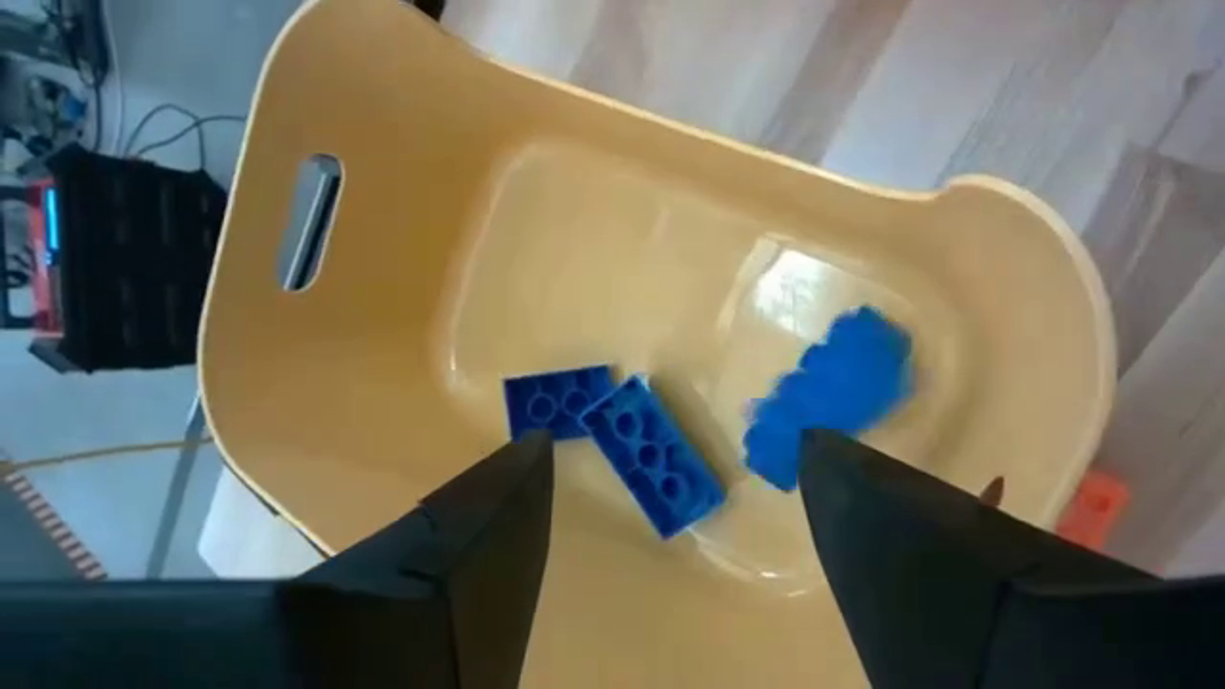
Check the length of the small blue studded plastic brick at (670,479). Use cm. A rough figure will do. 6 cm
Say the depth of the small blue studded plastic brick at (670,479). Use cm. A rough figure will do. 27 cm
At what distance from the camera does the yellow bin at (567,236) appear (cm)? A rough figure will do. 31 cm
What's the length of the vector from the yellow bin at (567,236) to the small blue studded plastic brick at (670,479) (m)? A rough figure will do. 0.13 m
